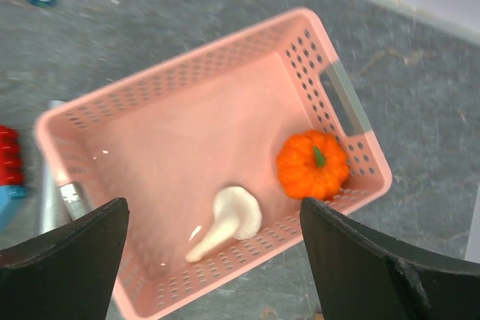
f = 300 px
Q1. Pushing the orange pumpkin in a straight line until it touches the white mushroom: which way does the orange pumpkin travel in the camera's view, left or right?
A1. Left.

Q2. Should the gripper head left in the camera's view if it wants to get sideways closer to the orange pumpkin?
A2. No.

